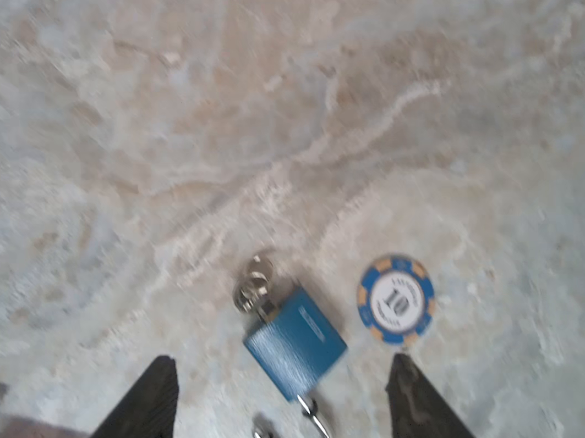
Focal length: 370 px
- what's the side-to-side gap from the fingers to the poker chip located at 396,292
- Right: 65 mm
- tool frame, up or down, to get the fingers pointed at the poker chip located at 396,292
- Down
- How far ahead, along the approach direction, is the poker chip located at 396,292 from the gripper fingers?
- About 80 mm
